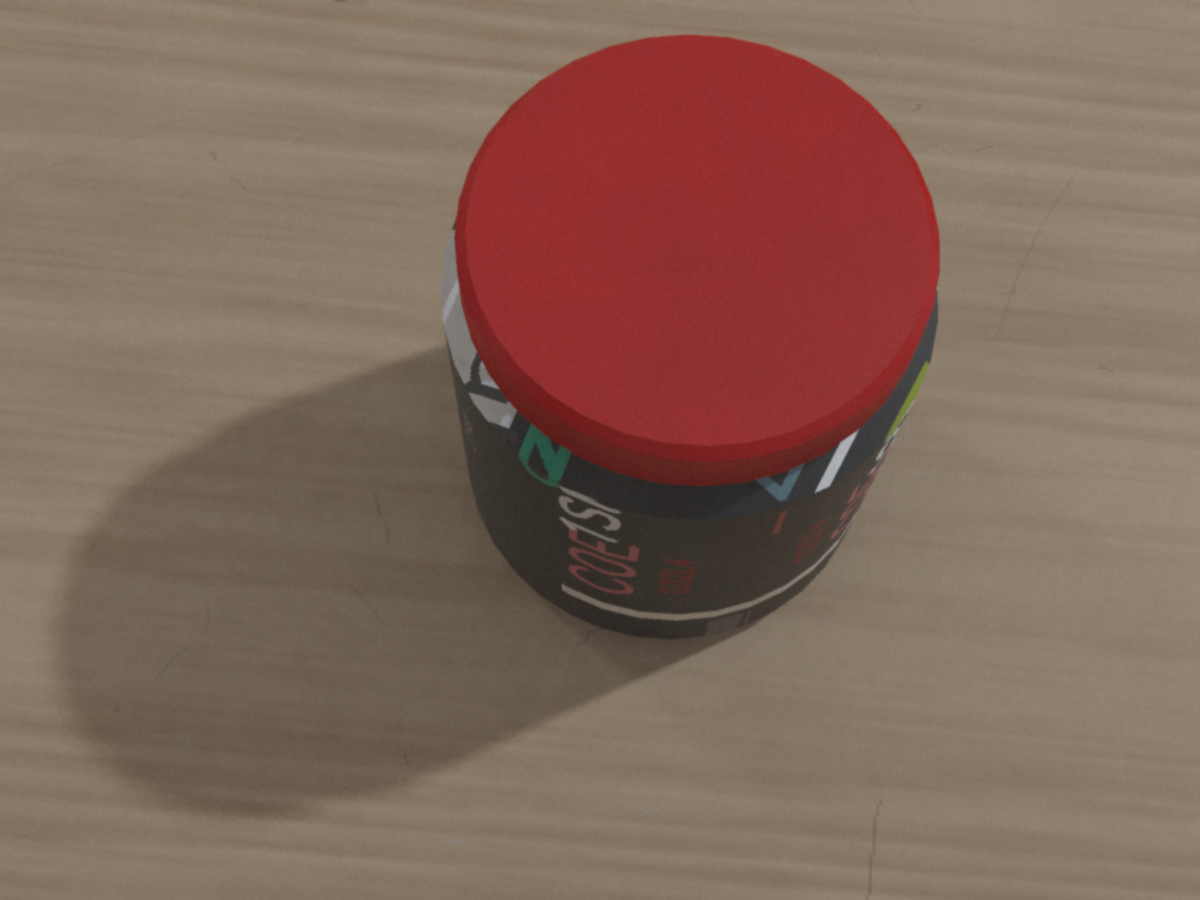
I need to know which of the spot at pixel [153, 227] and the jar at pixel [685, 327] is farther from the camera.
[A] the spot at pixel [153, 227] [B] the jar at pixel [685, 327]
[A]
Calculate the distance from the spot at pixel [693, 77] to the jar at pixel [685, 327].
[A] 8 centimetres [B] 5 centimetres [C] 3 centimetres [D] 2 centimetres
[B]
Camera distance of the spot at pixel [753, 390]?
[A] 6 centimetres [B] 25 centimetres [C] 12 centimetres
[B]
